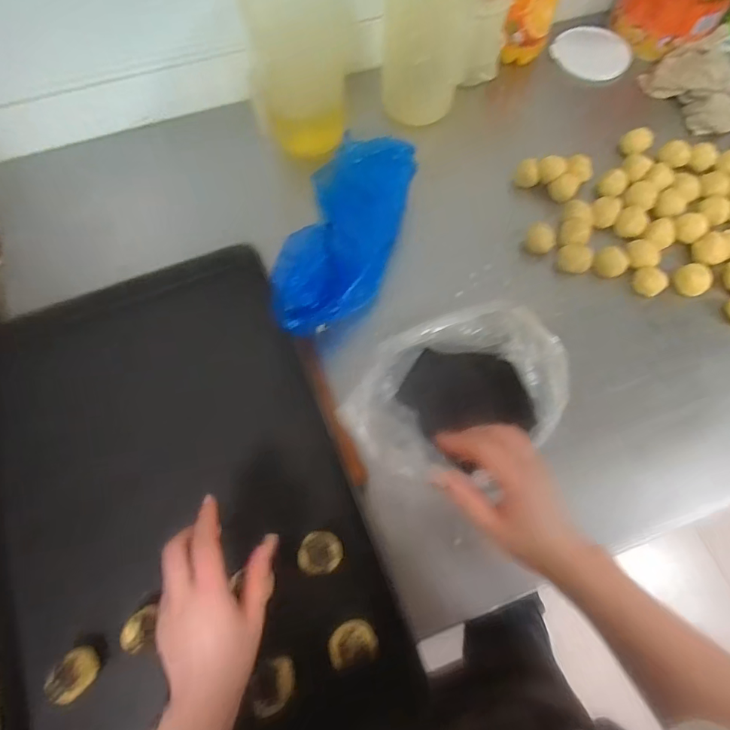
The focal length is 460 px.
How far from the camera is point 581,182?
69.8cm

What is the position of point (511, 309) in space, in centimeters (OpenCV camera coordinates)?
(17.8, -6.7, 55.9)

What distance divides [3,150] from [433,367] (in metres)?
0.770

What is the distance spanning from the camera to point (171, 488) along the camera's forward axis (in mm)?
505

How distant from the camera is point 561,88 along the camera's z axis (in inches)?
33.36

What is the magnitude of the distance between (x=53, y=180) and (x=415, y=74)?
575 mm

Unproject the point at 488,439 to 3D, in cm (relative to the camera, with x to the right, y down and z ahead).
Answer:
(10.6, 6.4, 39.6)

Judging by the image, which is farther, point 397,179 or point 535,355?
point 397,179

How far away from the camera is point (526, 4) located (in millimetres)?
731

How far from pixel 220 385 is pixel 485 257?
407 millimetres

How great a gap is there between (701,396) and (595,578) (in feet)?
1.385

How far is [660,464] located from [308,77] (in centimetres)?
72.9

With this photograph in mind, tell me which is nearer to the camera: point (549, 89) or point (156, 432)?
point (156, 432)

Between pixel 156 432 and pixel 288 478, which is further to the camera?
pixel 288 478

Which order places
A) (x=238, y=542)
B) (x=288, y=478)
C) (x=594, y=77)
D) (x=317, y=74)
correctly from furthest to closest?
(x=594, y=77) > (x=317, y=74) > (x=288, y=478) > (x=238, y=542)

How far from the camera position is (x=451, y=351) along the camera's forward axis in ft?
2.007

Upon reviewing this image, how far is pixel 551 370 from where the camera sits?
0.545 m

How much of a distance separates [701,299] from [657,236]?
0.346ft

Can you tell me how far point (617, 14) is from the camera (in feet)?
2.789

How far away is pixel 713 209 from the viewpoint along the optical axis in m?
0.673

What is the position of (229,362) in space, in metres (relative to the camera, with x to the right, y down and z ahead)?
(-0.170, -0.003, 0.581)

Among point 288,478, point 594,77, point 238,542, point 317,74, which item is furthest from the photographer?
point 594,77

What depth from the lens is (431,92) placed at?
0.729 m
